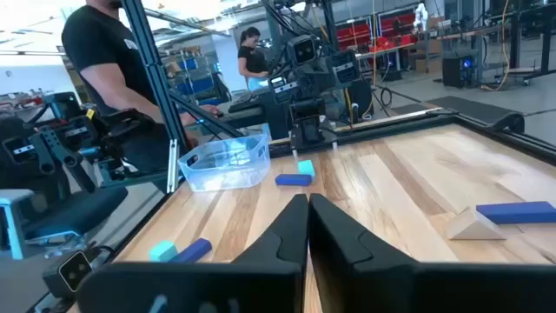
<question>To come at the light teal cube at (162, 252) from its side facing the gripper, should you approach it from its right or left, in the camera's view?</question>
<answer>Right.</answer>
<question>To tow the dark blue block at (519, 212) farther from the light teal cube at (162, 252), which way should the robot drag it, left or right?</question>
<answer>Right.</answer>
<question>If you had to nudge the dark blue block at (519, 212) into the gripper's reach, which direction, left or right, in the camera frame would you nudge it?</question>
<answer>Left.</answer>
